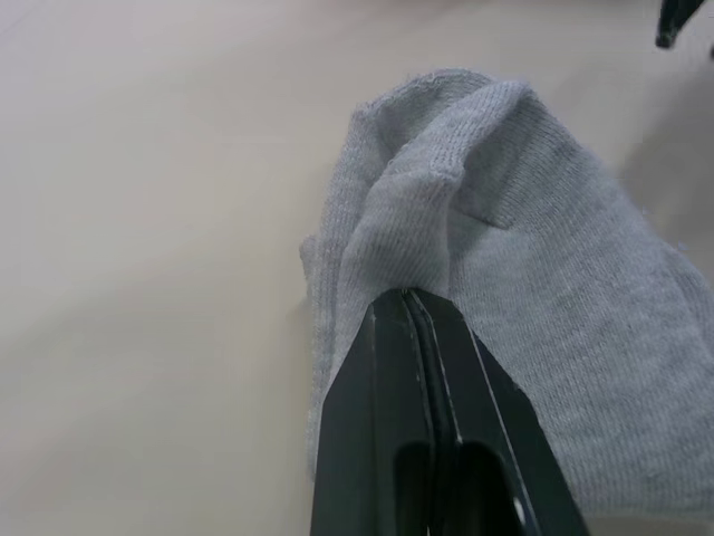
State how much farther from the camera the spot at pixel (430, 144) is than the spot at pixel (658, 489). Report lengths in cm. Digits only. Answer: 2.8
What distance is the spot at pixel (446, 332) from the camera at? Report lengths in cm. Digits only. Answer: 7.3
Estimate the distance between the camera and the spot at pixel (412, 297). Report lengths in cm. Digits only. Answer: 8.5
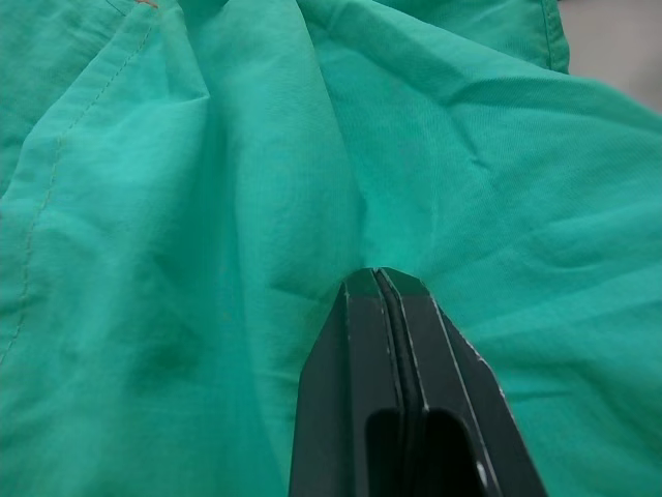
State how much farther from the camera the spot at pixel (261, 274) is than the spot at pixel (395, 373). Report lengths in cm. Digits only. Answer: 2.3
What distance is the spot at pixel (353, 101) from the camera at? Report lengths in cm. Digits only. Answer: 11.6
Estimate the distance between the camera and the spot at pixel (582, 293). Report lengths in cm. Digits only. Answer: 8.0
